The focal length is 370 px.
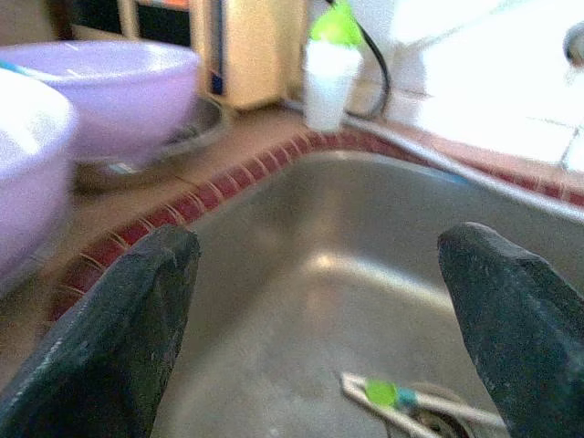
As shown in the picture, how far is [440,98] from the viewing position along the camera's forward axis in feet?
1.29

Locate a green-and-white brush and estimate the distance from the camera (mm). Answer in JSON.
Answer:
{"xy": [391, 395], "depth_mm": 302}

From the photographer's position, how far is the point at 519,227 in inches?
12.44

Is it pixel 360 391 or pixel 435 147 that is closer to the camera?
pixel 360 391

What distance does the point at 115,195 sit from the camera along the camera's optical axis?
0.742ft

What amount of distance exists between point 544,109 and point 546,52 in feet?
0.17

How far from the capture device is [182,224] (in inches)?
8.90

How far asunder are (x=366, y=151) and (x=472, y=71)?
0.14 meters

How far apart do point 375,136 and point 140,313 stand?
341mm

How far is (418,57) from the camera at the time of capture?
389mm

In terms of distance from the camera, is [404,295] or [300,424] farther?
[404,295]

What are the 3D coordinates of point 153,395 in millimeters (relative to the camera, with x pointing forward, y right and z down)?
(71, -27, 35)

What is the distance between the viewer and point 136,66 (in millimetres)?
297

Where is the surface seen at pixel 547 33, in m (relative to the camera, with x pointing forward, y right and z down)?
(0.333, 0.232, -0.164)

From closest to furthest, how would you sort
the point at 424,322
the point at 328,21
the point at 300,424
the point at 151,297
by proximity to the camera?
the point at 151,297, the point at 300,424, the point at 328,21, the point at 424,322

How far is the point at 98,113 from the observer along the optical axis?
206 millimetres

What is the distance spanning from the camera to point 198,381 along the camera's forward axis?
288mm
